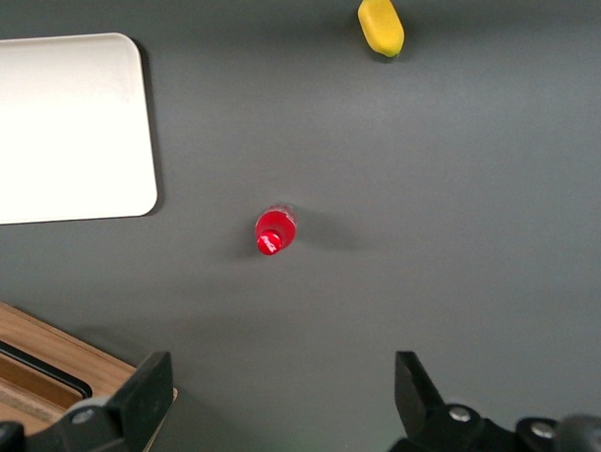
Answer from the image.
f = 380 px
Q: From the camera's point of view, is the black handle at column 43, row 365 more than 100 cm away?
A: No.
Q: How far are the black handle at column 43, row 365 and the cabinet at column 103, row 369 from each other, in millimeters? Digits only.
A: 101
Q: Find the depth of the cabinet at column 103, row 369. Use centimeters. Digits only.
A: 61.1
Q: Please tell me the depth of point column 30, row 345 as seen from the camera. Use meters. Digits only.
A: 0.582
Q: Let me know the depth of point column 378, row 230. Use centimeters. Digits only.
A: 60.6
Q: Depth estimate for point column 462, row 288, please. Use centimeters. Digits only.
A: 62.1
